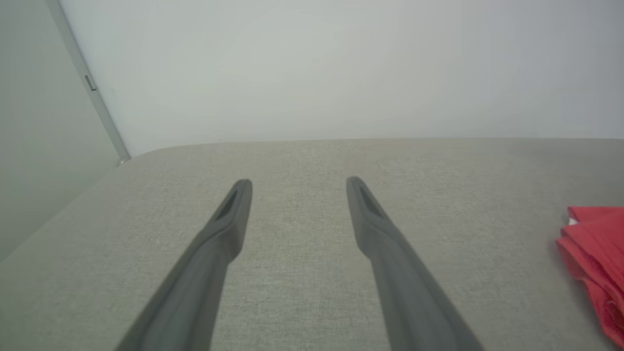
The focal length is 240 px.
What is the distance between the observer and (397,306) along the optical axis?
0.061 metres

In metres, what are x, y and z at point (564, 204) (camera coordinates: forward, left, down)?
(0.264, -0.291, 0.041)

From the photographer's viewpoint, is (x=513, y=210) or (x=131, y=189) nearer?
(x=513, y=210)

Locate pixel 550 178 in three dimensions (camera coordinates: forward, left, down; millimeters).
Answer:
(306, -316, 13)

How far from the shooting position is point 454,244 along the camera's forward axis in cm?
22.6

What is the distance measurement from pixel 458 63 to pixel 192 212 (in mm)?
609

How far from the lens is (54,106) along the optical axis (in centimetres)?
48.8

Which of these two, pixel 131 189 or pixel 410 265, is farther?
pixel 131 189

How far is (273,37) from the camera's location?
0.522 metres

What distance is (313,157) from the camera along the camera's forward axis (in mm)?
387

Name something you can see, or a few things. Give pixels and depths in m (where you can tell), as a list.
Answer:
- garment [592, 243]
- thin metal strip [89, 83]: 0.572 m

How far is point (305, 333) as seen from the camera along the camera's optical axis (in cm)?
17.0

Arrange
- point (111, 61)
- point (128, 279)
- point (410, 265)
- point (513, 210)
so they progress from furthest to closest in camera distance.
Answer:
point (111, 61) > point (513, 210) > point (128, 279) > point (410, 265)

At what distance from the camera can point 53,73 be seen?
1.580 feet

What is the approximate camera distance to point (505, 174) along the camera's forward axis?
12.60 inches

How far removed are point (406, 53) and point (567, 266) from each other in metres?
0.477

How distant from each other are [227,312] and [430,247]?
187 mm

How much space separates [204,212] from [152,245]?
60 millimetres
